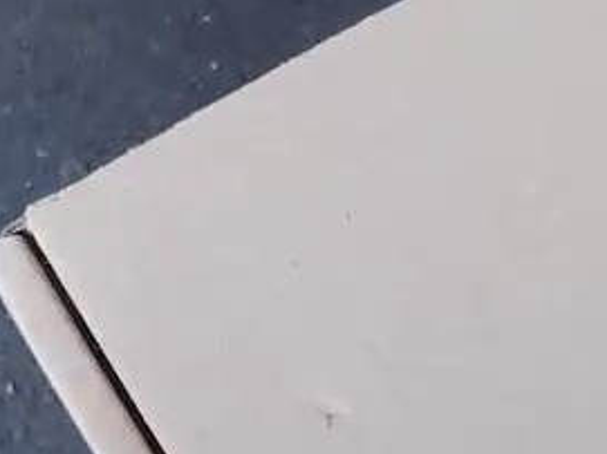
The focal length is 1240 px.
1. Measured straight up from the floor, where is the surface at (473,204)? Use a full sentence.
Measured up from the floor, the surface at (473,204) is at 92 mm.
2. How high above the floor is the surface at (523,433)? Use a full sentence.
The surface at (523,433) is 93 mm above the floor.
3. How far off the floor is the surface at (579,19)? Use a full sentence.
Relative to the floor, the height of the surface at (579,19) is 92 mm.
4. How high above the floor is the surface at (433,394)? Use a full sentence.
Relative to the floor, the height of the surface at (433,394) is 93 mm.
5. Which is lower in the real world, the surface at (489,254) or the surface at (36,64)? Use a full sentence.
Of the surface at (489,254) and the surface at (36,64), the surface at (36,64) is lower.
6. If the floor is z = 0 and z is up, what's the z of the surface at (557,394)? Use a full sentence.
The surface at (557,394) is 94 mm above the floor.
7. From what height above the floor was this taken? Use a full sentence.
The lens's height over the floor is 236 mm.
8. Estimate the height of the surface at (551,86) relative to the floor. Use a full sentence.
The surface at (551,86) is 92 mm above the floor.
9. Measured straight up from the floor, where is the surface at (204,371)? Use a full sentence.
Measured up from the floor, the surface at (204,371) is at 91 mm.
